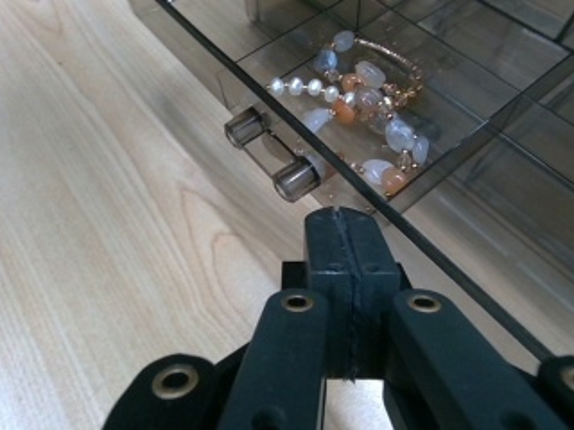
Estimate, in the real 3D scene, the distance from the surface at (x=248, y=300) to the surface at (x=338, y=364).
about 0.070 m
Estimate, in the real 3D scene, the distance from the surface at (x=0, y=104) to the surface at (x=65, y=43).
about 0.051 m
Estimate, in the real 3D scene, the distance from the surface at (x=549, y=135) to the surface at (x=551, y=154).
about 0.016 m
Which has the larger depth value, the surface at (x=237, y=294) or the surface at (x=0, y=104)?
the surface at (x=0, y=104)
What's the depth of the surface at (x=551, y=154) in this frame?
about 0.241 m
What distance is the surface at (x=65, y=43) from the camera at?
about 0.226 m
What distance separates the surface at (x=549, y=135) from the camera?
about 0.248 m
